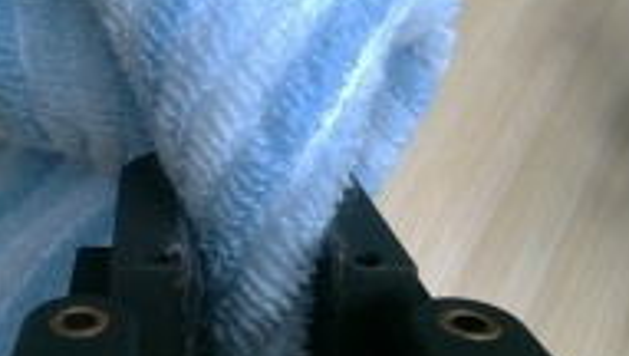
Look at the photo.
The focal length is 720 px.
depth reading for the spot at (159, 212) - 89 mm
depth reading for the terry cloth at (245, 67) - 87 mm
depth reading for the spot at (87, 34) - 101 mm
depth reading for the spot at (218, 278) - 87 mm
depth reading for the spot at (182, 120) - 87 mm
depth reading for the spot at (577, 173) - 303 mm
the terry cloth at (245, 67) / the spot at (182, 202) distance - 19 mm
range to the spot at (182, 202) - 91 mm
